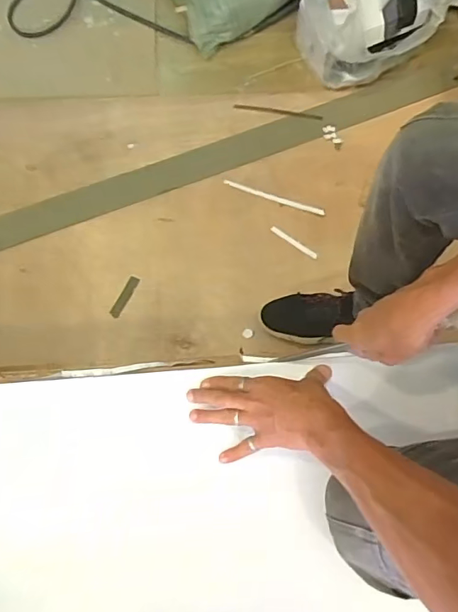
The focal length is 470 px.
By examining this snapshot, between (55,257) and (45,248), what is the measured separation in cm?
3.1

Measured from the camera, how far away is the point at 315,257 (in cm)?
100.4

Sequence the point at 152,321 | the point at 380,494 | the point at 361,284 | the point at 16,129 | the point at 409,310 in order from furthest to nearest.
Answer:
the point at 16,129 > the point at 152,321 > the point at 361,284 > the point at 409,310 > the point at 380,494

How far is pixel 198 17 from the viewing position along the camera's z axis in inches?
45.00

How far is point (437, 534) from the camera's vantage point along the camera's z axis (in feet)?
0.877

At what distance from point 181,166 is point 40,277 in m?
0.401

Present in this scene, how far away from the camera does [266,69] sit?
117.0 centimetres

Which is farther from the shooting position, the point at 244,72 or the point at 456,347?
the point at 244,72

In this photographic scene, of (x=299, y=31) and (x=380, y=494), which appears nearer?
(x=380, y=494)

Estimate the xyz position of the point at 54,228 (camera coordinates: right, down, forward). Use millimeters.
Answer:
(-386, -172, 1049)

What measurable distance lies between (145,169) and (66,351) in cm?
44.3

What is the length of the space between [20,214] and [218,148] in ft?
1.528

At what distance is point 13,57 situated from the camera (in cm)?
116.5

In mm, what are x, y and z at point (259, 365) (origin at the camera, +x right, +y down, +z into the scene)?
(38, 73, 585)

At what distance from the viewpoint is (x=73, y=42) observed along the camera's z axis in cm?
118.9

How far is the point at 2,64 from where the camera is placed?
1.158m

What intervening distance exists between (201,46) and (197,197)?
42.1cm

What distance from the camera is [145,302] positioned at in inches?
38.81

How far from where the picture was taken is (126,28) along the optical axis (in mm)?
1203

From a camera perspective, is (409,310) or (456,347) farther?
(456,347)

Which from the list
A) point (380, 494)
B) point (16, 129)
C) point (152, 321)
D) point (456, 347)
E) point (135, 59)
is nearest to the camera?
point (380, 494)

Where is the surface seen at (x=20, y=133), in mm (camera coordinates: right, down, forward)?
(-481, -397, 1090)

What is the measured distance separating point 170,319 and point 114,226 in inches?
9.82
